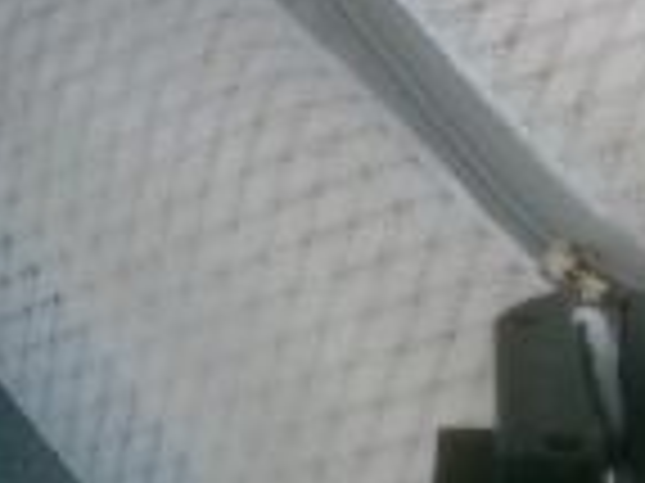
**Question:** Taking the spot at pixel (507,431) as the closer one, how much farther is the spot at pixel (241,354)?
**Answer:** Around 82 mm

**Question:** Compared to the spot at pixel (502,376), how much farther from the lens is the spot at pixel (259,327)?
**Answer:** Around 71 mm

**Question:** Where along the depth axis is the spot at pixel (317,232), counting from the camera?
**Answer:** Around 157 mm

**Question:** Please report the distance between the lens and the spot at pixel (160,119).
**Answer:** Around 168 mm

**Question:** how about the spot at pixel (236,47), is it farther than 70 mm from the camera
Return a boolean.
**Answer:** True

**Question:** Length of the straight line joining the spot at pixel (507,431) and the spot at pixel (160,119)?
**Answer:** Around 104 mm

